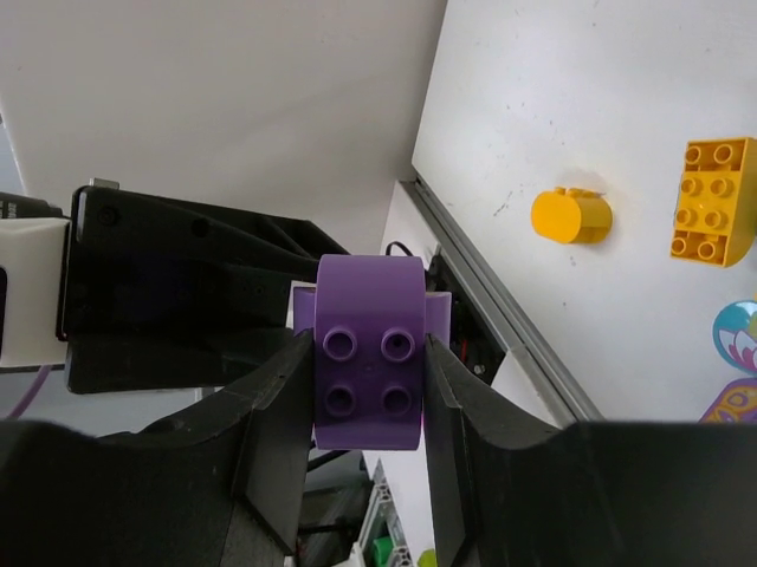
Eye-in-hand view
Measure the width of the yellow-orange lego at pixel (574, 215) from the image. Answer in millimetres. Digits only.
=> 45
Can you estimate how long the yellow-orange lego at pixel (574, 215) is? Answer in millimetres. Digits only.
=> 65
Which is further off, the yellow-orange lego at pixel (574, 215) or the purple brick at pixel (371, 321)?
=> yellow-orange lego
